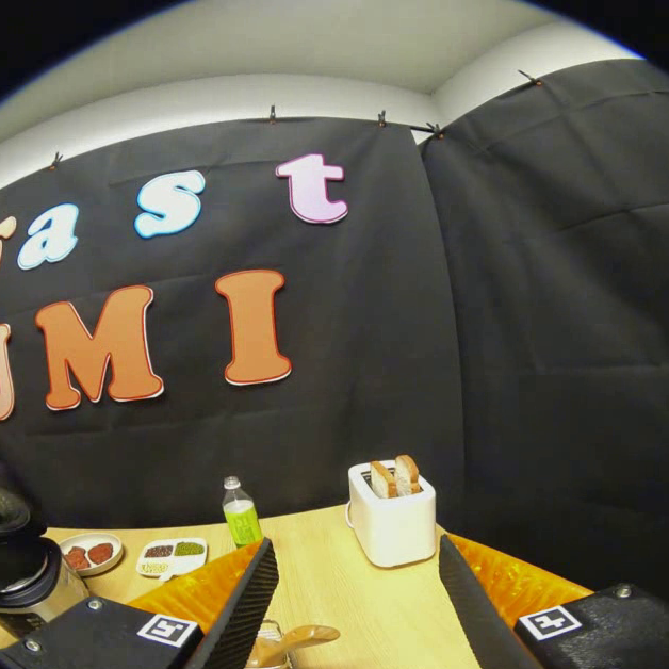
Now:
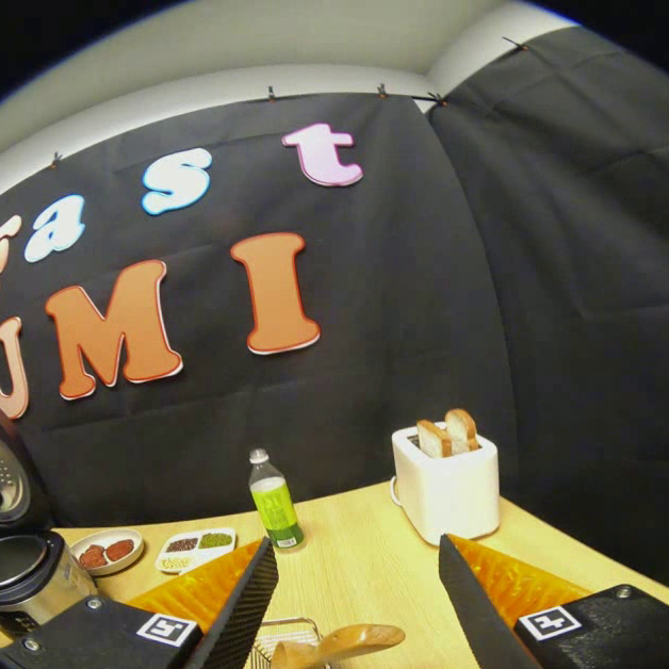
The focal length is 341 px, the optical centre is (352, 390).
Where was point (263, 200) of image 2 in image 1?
[250, 233]
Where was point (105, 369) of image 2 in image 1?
[91, 385]
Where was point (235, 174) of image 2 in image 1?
[227, 201]
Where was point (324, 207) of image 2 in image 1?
[307, 244]
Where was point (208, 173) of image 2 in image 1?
[200, 198]
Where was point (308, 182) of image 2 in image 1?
[294, 217]
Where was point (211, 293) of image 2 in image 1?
[194, 322]
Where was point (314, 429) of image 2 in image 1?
[280, 454]
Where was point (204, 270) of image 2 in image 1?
[188, 299]
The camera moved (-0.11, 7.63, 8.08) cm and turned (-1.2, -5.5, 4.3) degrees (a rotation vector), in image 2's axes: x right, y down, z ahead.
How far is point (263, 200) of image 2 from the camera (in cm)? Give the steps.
Same point in image 1: (250, 233)
Lens distortion: too large to triangulate
Estimated depth ≈ 71.9 cm
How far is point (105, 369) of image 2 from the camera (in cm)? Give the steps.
Same point in image 1: (91, 385)
Lens distortion: too large to triangulate
Estimated depth ≈ 67.0 cm
